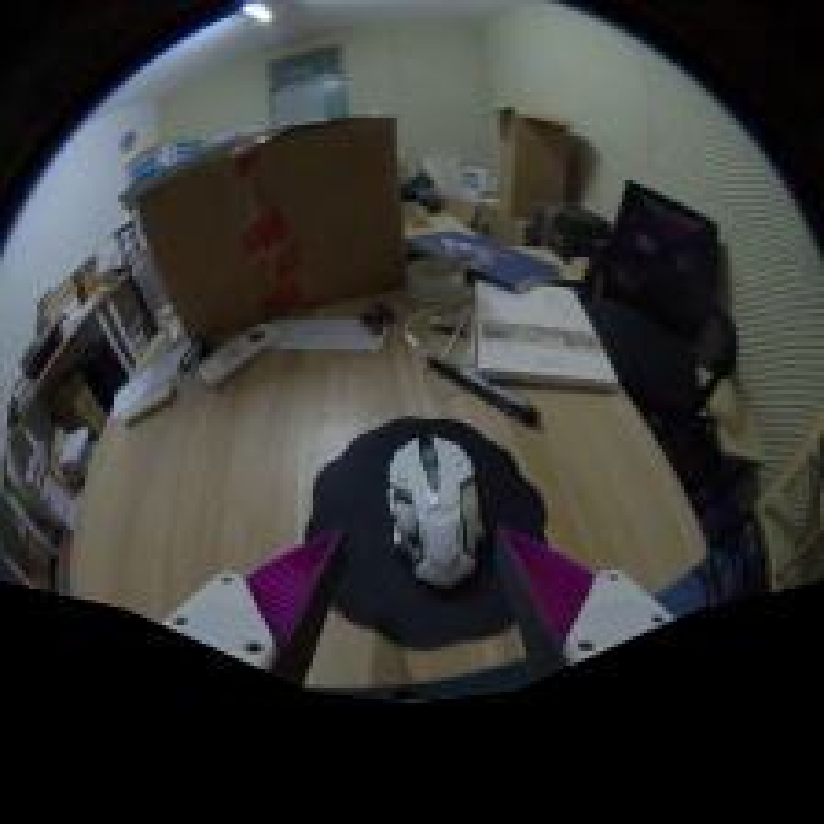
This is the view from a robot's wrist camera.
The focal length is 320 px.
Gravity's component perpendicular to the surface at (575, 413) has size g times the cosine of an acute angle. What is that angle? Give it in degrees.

0

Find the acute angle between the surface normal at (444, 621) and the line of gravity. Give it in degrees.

2

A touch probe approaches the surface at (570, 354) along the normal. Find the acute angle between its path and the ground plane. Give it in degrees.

89

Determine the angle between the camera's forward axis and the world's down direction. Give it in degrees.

42

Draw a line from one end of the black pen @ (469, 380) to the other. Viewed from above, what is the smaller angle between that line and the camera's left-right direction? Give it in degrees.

45

